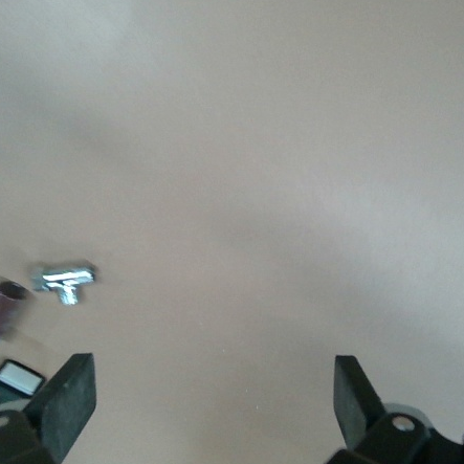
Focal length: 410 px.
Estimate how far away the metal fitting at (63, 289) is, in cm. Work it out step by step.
Actual size ≈ 3.9 cm
Edge pixels: (62, 266), (65, 303)
Size in the image = √((65 - 62)² + (303 - 266)²) = 37 px
Depth = focal length · actual size / size in the image = 410 · 3.9 / 37 = 43.2 cm
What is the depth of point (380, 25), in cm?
39.4
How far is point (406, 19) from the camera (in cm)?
39.5
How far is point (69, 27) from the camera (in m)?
0.37
